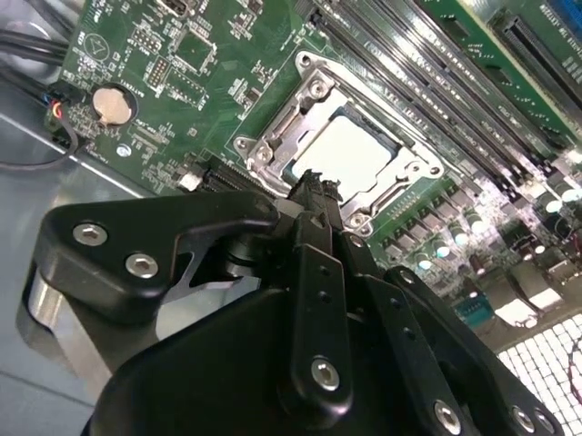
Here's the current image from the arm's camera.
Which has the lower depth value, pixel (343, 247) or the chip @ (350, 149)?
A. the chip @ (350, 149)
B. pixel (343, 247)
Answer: B. pixel (343, 247)
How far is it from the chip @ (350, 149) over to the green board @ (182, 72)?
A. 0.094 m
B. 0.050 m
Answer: A. 0.094 m
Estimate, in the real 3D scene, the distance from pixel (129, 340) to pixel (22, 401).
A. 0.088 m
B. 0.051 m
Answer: A. 0.088 m
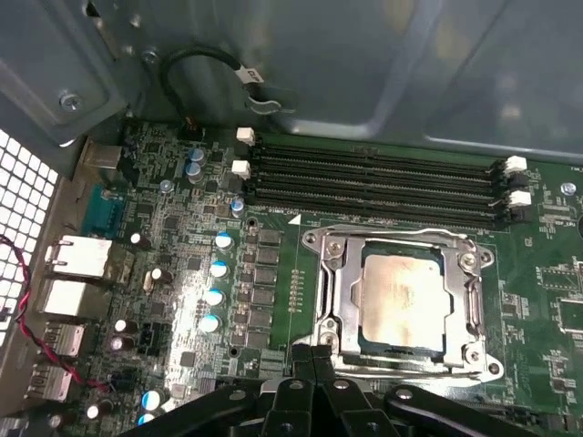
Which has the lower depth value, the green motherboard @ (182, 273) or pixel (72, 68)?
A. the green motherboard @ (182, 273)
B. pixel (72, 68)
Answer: B. pixel (72, 68)
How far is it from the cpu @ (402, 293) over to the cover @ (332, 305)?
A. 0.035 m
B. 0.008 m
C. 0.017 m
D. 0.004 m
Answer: A. 0.035 m
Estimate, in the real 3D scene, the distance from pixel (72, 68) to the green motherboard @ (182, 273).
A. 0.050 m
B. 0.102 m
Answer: B. 0.102 m
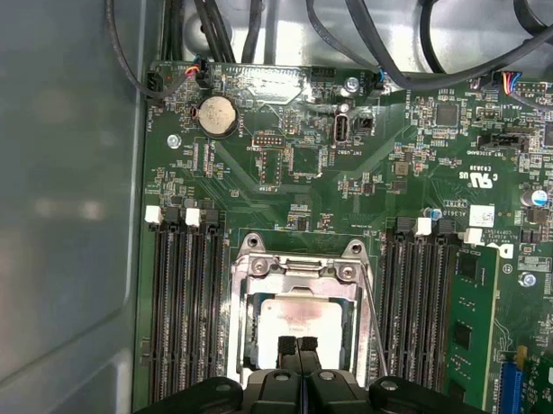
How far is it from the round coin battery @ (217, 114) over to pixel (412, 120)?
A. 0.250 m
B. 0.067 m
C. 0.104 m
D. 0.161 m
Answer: C. 0.104 m
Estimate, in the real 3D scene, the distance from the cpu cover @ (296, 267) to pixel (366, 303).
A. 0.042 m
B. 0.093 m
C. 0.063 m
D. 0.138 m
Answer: A. 0.042 m
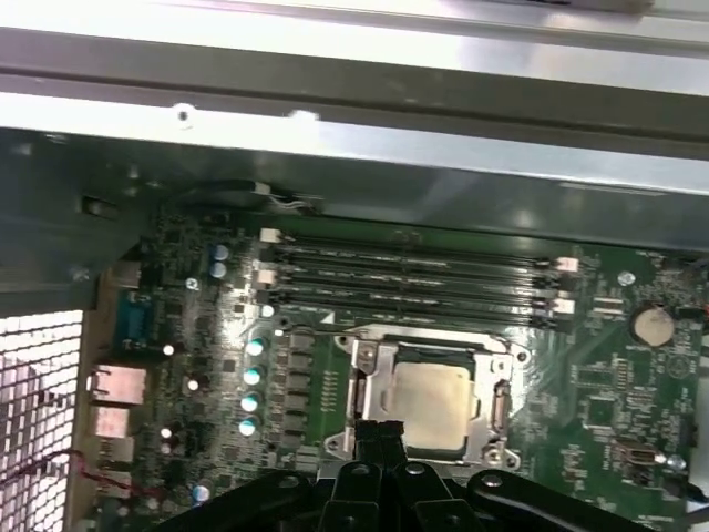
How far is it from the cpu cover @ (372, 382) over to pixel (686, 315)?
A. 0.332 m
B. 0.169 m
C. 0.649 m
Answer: B. 0.169 m
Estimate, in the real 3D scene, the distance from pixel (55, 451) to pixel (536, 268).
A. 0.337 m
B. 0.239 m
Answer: B. 0.239 m
